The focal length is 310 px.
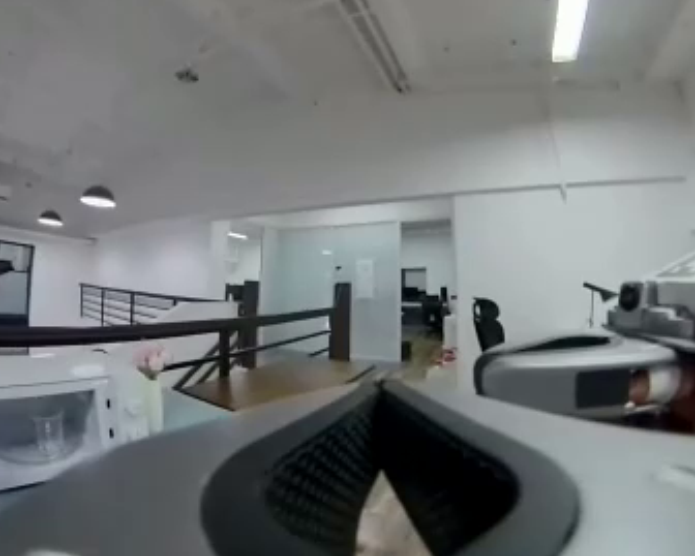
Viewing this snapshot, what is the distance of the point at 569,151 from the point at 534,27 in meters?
1.211

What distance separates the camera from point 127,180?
5.245 m

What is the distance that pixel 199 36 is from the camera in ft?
7.807

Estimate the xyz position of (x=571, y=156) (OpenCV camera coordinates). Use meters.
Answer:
(2.125, -1.105, 2.367)

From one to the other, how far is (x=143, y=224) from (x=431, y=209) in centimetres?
502.2

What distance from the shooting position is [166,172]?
4.706 metres

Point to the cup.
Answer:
(48,433)

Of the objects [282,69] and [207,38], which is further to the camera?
[282,69]

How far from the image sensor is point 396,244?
5.177 m

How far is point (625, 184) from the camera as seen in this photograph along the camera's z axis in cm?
218.0

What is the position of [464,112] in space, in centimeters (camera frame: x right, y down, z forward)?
(121.5, -170.8, 280.5)

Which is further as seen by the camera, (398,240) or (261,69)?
(398,240)

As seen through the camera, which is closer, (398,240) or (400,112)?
(400,112)

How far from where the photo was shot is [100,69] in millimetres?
2633

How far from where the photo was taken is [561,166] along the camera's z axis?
2.421 metres

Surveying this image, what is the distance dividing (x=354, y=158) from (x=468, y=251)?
1.629 m

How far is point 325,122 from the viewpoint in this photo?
3481 millimetres

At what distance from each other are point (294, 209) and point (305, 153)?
2.320 feet
